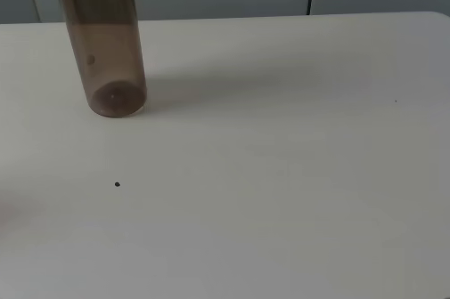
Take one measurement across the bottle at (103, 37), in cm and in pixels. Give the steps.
Physical size ≈ 6.2 cm
Edge pixels: (71, 42), (138, 33)
Size in pixels = √((138 − 71)² + (42 − 33)²) = 68 px
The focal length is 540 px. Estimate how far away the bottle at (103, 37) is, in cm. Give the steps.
Depth = focal length × physical size / size in pixels = 540 × 6.2 / 68 = 49.2 cm
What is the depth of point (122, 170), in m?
0.51
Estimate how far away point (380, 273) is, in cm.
42.4
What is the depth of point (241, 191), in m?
0.49
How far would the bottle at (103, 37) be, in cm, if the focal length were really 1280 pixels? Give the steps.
Depth = focal length × physical size / size in pixels = 1280 × 6.2 / 68 = 116.7 cm
